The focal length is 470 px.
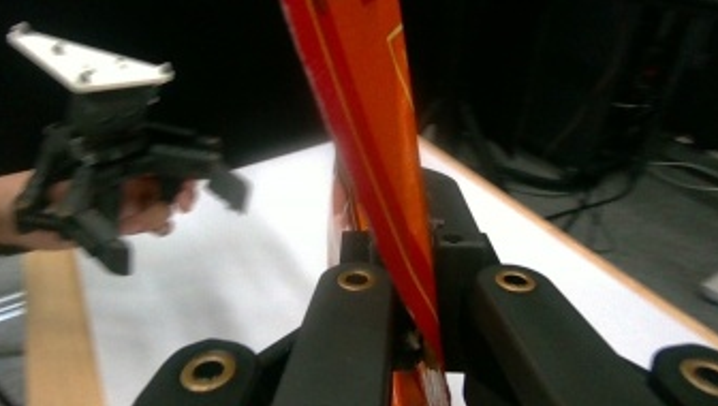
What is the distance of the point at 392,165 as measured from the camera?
67 mm

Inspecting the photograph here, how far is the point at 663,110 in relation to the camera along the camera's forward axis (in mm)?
1455

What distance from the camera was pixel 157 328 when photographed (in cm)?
45.5

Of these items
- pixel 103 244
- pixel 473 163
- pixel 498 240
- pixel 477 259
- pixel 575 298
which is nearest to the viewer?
pixel 477 259

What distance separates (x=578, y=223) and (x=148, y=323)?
1478 millimetres

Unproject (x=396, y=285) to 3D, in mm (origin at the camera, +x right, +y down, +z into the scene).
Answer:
(6, 13, 73)

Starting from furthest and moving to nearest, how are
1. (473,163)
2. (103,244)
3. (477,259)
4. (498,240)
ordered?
(473,163) > (498,240) > (103,244) > (477,259)

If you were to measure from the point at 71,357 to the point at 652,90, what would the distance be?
1885mm

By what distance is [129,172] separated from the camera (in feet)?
1.06

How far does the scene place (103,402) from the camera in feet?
1.35

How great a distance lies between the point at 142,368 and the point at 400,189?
0.43 meters

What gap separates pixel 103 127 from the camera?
0.31 metres

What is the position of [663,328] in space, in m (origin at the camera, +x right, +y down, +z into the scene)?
(0.301, 0.123, 0.458)

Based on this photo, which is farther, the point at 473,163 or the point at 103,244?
the point at 473,163

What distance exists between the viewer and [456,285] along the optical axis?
0.08 metres

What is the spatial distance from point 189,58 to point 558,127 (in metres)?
1.20

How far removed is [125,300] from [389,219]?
491mm

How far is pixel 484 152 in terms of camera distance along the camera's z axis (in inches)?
66.08

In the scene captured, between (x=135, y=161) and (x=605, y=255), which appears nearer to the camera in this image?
(x=135, y=161)

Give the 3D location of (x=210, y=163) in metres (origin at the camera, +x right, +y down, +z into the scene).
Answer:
(-0.108, -0.029, 0.340)

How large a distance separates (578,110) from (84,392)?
1539mm

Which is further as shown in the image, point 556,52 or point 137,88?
point 556,52

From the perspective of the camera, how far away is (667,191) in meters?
1.74
